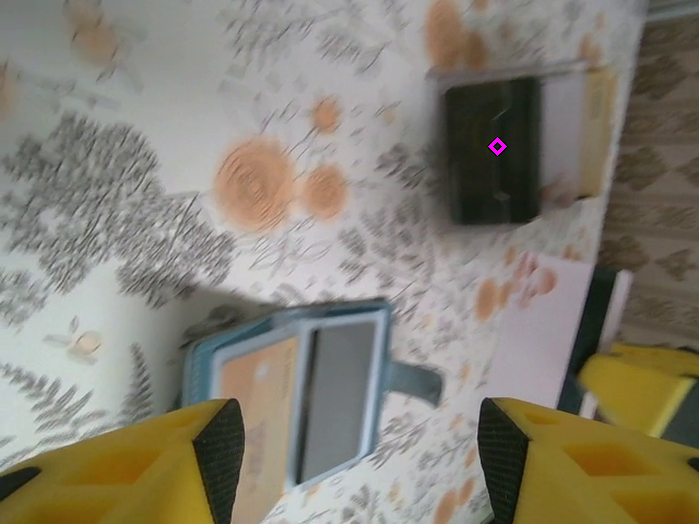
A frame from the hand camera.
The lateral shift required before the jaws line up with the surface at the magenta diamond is 8.9 cm right.
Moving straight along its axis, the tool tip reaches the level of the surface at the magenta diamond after 20.4 cm.
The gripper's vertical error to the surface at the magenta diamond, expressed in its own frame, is 2.1 cm up.
